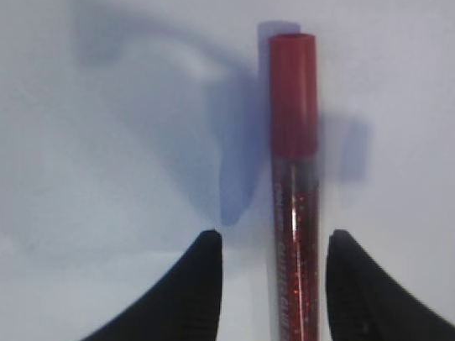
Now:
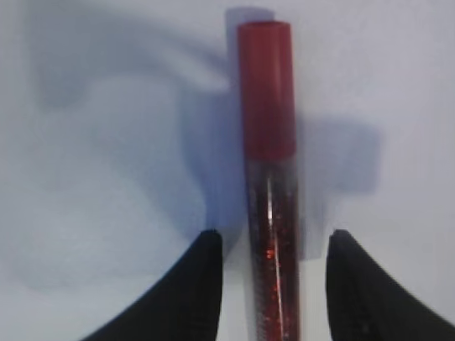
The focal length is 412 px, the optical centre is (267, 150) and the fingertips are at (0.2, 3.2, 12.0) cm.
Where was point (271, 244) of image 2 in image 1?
[293, 234]
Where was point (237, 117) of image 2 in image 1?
[265, 117]
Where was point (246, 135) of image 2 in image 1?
[273, 133]
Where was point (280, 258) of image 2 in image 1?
[301, 246]
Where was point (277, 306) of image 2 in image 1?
[298, 292]
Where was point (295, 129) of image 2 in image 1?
[317, 130]
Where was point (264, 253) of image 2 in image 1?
[288, 241]
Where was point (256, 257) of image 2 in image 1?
[280, 245]
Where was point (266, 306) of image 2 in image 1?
[288, 291]
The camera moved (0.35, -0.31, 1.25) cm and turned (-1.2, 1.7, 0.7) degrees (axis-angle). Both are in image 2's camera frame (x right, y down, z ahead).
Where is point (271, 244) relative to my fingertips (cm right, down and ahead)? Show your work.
Same point in image 1: (293, 234)
Lens distortion: small
Corrected for the turn = (293, 234) rotated by (1.2, -1.7, -0.7) degrees = (282, 225)
Disparity in y = 225 - 244 = -19 px
Pixels from centre = 225 - 150 = 75 px
Depth = (focal length · move down - pixels from centre · move ahead) / disparity = (412 · (-0.31) - 75 · 1.25) / (-19) = (-127.72 - 93.75) / (-19) = -221.47 / (-19) = 11.7 cm
Right of the camera = (x - centre x) · depth / focal length = (271 - 267) · 11.7 / 412 = 0.1 cm
Down from the camera = (y - centre y) · depth / focal length = (244 - 150) · 11.7 / 412 = 2.7 cm
From the fingertips = (right, down, depth) - fingertips = (0.1, 2.7, 11.7) - (0.2, 3.2, 12.0) = (-0.1, -0.5, -0.3) cm
Between the fingers? yes
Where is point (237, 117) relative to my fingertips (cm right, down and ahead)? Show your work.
Same point in image 1: (265, 117)
Lens distortion: small
Corrected for the turn = (265, 117) rotated by (1.2, -1.7, -0.7) degrees = (252, 108)
Disparity in x = 252 - 237 = 15 px
Pixels from centre = 252 - 267 = -15 px
Depth = (focal length · move right - pixels from centre · move ahead) / disparity = (412 · 0.35 - (-15) · 1.25) / 15 = (144.2 - (-18.75)) / 15 = 162.95 / 15 = 10.9 cm
Right of the camera = (x - centre x) · depth / focal length = (237 - 267) · 10.9 / 412 = -0.8 cm
Down from the camera = (y - centre y) · depth / focal length = (117 - 150) · 10.9 / 412 = -0.9 cm
From the fingertips = (right, down, depth) - fingertips = (-0.8, -0.9, 10.9) - (0.2, 3.2, 12.0) = (-1.0, -4.1, -1.1) cm
Between the fingers? no
